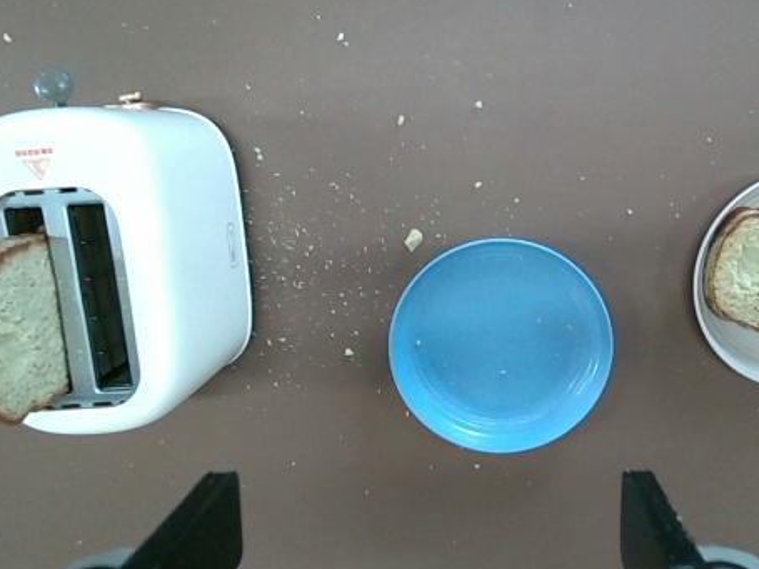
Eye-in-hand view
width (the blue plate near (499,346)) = 19.8 cm
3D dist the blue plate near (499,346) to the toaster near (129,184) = 32.8 cm
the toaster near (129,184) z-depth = 41.1 cm
